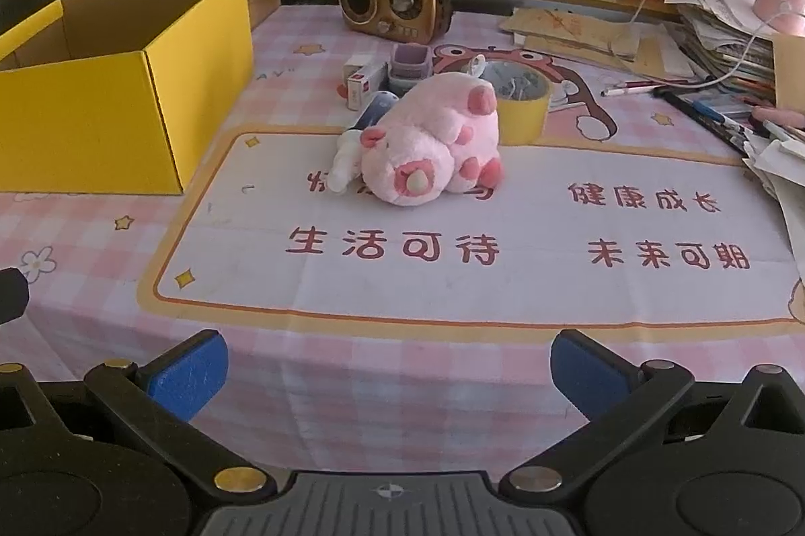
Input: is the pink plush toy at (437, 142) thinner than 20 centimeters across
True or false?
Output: True
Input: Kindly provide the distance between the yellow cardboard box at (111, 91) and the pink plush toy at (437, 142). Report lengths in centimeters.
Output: 22.4 centimeters
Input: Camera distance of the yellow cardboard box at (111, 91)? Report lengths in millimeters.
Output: 299 millimeters
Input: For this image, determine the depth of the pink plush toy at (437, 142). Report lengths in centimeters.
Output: 32.4 centimeters
